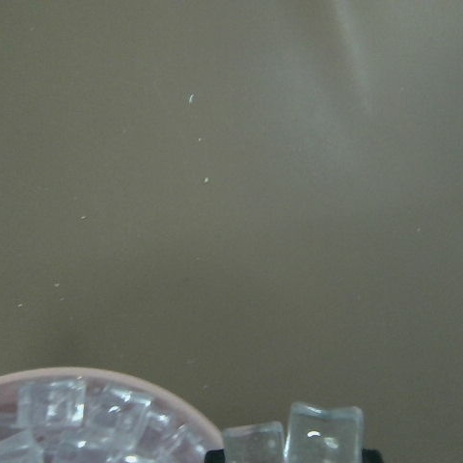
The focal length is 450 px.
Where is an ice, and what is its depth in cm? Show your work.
Position in the image: (257, 443)
Edge pixels: (224, 442), (283, 442)
Span in pixels = 283 - 224 = 59 px
True span ~ 1.8 cm
Distance from the camera = focal length * true span / span in pixels = 450 * 1.8 / 59 = 13.7 cm
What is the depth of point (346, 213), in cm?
35.4
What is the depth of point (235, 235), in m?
0.332
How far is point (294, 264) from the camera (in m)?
0.333
